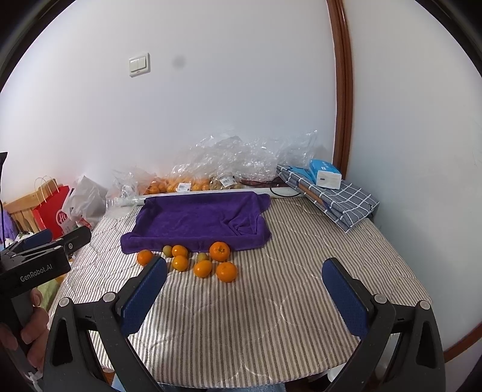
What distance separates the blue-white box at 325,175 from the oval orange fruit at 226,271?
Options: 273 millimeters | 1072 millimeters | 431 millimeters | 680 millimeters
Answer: 431 millimeters
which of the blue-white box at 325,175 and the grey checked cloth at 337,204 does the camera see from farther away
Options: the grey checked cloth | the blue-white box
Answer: the blue-white box
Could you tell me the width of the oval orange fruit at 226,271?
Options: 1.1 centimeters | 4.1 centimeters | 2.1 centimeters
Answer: 4.1 centimeters
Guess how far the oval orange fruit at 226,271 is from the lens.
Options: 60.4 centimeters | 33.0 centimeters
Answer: 33.0 centimeters
